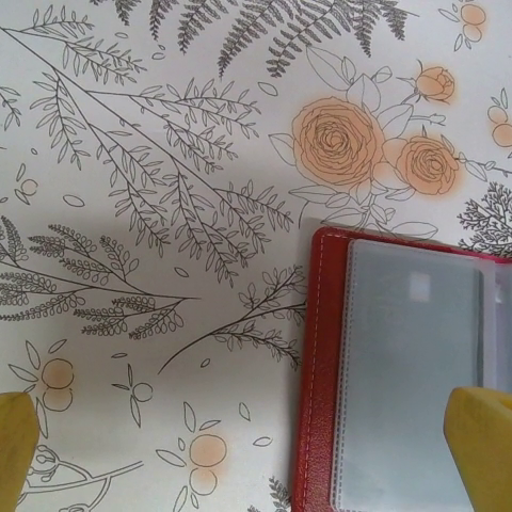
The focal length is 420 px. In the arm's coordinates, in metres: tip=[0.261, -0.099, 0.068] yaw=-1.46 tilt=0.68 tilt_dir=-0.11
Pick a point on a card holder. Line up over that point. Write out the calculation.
Card holder: pixel (318, 364)
Where the gripper would land: (213, 385)
Error right in the image ≈ 0.037 m
Error up in the image ≈ 0.008 m
Image right, in the arm's axes = (cos(yaw), sin(yaw)) = (cos(-1.46), sin(-1.46)) = (0.111, -0.994)
Image up, in the arm's axes = (-sin(yaw), cos(yaw)) = (0.994, 0.111)
Move = error right × image right + error up × image up = 0.037 × (0.111, -0.994) + 0.008 × (0.994, 0.111) = (0.012, -0.036) m
Target = tip + move = (0.261, -0.099) + (0.012, -0.036) = (0.273, -0.135) m
Length of the move = √(0.012² + (-0.036)²) = 0.038 m
Lined up before the move (within 0.02 m)? 0.038 ≥ 0.02, so no
